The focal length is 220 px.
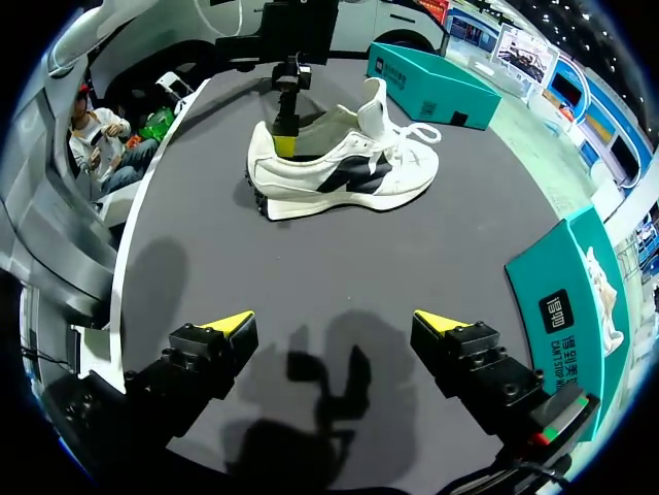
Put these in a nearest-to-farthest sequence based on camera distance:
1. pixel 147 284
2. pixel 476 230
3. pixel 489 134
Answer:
1. pixel 147 284
2. pixel 476 230
3. pixel 489 134

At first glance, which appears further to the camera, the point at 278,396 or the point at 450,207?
the point at 450,207

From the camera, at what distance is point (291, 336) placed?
0.726 ft

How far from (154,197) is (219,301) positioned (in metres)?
0.266

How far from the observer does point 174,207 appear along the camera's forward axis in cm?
30.1

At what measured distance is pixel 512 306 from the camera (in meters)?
0.240

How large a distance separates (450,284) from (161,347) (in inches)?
15.59

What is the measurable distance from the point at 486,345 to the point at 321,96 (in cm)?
62.1

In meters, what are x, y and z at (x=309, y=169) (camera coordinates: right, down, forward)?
(-0.025, -0.077, 0.236)

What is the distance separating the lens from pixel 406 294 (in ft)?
0.824

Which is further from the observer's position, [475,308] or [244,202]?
[244,202]

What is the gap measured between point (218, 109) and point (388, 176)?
1.682 feet

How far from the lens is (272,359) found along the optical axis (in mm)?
206

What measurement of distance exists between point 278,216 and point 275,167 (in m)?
0.077

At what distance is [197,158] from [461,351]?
0.487 meters

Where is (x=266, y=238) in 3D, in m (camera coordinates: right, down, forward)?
(-0.087, 0.001, 0.281)

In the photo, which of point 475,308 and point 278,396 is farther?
point 475,308

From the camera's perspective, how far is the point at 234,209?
30.2 cm

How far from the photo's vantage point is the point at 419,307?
243 millimetres

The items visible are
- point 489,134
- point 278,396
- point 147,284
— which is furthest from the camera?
point 489,134

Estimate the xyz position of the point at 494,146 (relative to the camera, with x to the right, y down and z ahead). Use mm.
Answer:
(475, -265, 463)

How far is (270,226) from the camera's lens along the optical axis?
0.290m

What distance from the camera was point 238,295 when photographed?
0.788 feet
